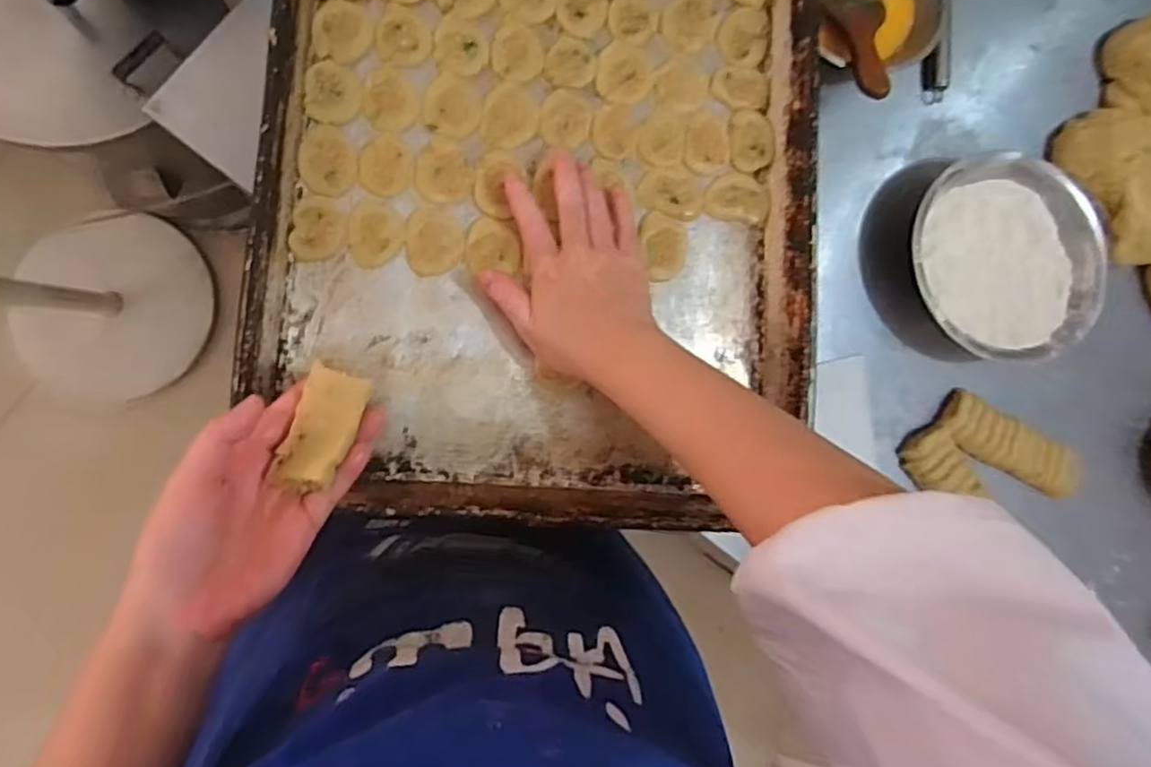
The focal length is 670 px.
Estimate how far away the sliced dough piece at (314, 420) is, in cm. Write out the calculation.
Edge pixels: (343, 371), (296, 492)
True size: about 7.6 cm
Size in pixels = sqrt((343 - 296)^2 + (492 - 371)^2) = 130 px
Distance from the camera = focal length * true size / size in pixels = 670 * 7.6 / 130 = 39.2 cm
